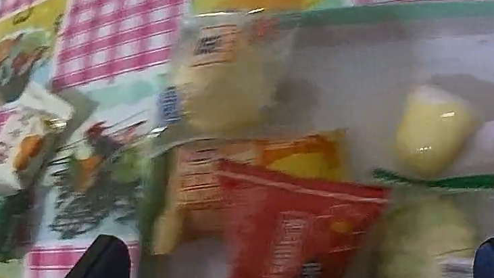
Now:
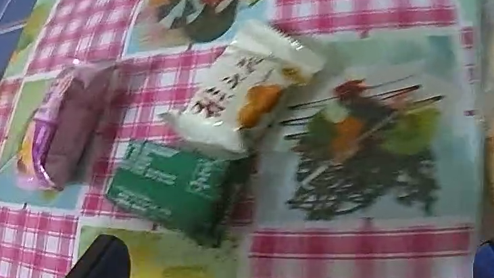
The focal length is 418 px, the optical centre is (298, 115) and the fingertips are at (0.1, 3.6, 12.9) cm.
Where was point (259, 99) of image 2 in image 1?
[26, 147]
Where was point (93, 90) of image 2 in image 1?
out of view
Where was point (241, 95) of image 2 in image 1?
[17, 145]
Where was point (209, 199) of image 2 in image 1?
out of view
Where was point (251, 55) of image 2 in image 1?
[29, 111]
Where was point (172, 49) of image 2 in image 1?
out of view
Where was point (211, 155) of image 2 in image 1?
out of view
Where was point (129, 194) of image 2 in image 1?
out of view
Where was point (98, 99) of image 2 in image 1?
out of view
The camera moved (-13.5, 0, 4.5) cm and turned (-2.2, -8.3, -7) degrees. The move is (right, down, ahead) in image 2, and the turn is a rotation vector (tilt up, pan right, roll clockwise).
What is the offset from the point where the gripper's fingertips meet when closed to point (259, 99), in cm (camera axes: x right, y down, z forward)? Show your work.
Same point in image 1: (26, 147)
Lens distortion: too large to triangulate
Depth ≈ 23.3 cm
Right of the camera = (x − centre x) × depth / focal length = (259 − 298) × 23.3 / 418 = -2.2 cm
Down from the camera = (y − centre y) × depth / focal length = (99 − 115) × 23.3 / 418 = -0.9 cm
From the fingertips = (right, down, depth) − fingertips = (-2.2, -0.9, 23.3) − (0.1, 3.6, 12.9) = (-2.3, -4.5, 10.4) cm
Between the fingers? no
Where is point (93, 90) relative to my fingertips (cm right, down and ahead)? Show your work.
Same point in image 1: out of view, so can't triangulate
Depth ≈ 26.4 cm
Right of the camera ≈ -14.2 cm
Down from the camera ≈ -1.8 cm
From the fingertips = (right, down, depth) − fingertips = (-14.2, -1.8, 26.4) − (0.1, 3.6, 12.9) = (-14.3, -5.4, 13.5) cm
Between the fingers? no
